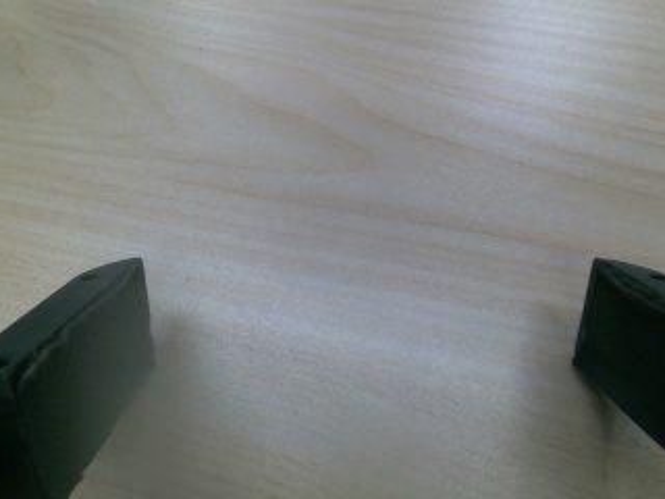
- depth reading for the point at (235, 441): 0.09 m.
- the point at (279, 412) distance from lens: 0.09 m.
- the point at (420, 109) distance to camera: 0.13 m.
